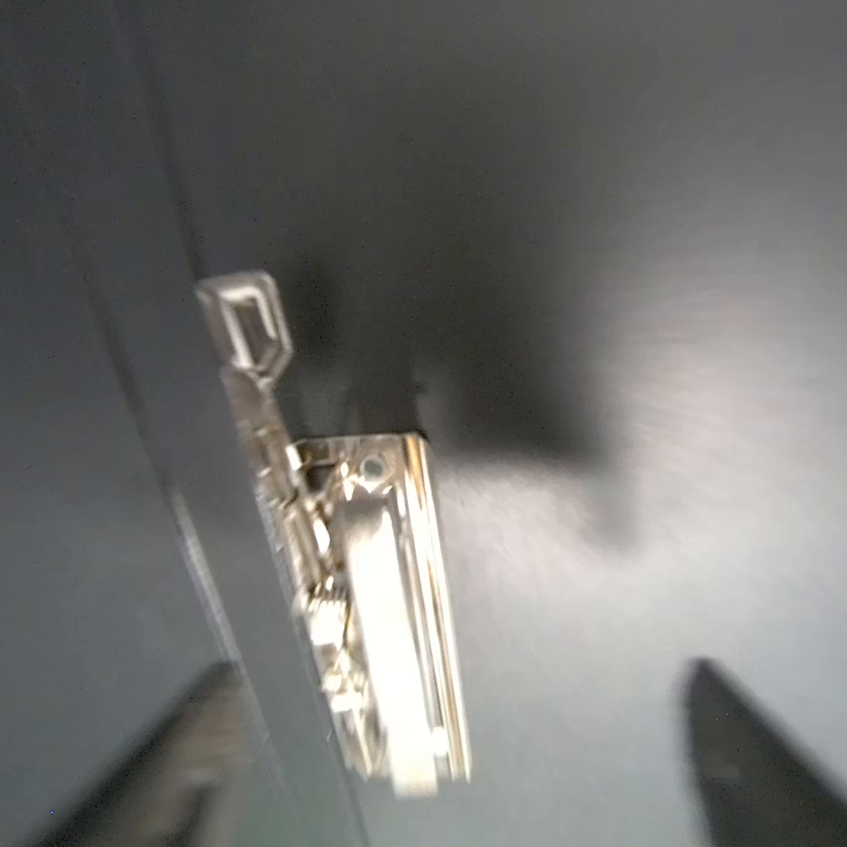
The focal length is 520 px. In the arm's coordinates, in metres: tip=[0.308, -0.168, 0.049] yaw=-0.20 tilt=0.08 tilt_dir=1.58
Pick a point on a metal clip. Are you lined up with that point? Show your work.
Metal clip: at (343, 490)
Where the gripper would land: (456, 594)
Offset right in the image ~ -0.023 m
Offset up in the image ~ 0.027 m
Image right, in the arm's axes = (cos(yaw), sin(yaw)) = (cos(-0.20), sin(-0.20)) = (0.980, -0.199)
Image up, in the arm's axes = (-sin(yaw), cos(yaw)) = (0.199, 0.980)
Move = offset right * image right + offset up * image up = -0.023 * (0.980, -0.199) + 0.027 * (0.199, 0.980) = (-0.017, 0.031) m
New position = tip + move = (0.308, -0.168) + (-0.017, 0.031) = (0.291, -0.137) m
Distance to move = sqrt((-0.017)**2 + 0.031**2) = 0.035 m
Lined up (within 0.02 m)? 0.035 >= 0.02, so no
